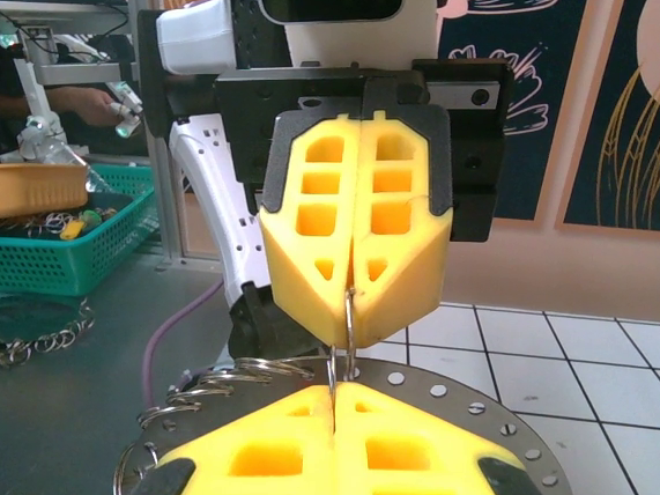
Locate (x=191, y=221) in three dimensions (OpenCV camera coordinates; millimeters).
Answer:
(-234, -44, 764)

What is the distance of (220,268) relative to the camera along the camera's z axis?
2.467 feet

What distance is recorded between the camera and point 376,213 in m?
0.122

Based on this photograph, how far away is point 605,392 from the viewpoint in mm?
529

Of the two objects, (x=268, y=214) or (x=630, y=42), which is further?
(x=630, y=42)

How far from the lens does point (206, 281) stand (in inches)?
28.27

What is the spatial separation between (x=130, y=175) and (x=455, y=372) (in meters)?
0.708

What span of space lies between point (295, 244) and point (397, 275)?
0.088 feet

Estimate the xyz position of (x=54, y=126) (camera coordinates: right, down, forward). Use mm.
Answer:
(-566, -249, 919)

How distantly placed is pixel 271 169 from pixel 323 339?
1.99 inches

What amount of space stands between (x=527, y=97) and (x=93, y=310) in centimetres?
67.3

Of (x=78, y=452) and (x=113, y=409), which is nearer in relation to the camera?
(x=78, y=452)

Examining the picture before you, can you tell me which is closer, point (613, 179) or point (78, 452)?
point (78, 452)

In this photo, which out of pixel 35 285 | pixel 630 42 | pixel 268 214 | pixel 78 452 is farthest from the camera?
pixel 35 285

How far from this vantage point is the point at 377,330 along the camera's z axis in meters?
0.114

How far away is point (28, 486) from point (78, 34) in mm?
657

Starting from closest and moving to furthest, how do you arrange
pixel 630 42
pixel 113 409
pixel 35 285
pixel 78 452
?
pixel 78 452 → pixel 113 409 → pixel 630 42 → pixel 35 285

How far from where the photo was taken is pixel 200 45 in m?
0.368

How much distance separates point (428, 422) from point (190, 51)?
39.5 cm

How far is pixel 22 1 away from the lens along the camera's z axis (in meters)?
0.632

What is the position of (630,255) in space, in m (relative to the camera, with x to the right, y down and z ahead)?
(0.455, 0.011, 0.693)

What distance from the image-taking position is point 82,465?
0.421 metres

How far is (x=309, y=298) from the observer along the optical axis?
0.376 ft
